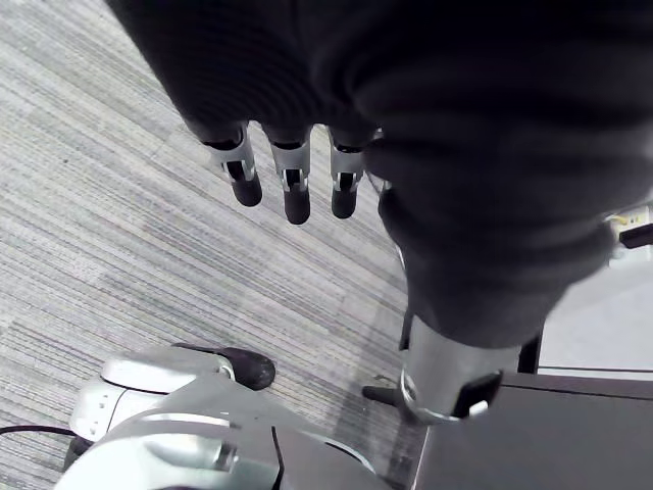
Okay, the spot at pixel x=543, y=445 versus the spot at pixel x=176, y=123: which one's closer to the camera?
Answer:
the spot at pixel x=543, y=445
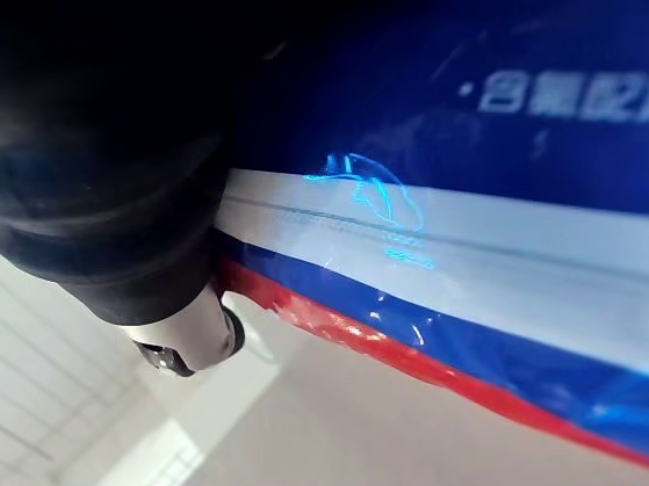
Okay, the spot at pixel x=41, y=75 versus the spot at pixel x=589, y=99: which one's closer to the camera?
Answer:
the spot at pixel x=589, y=99
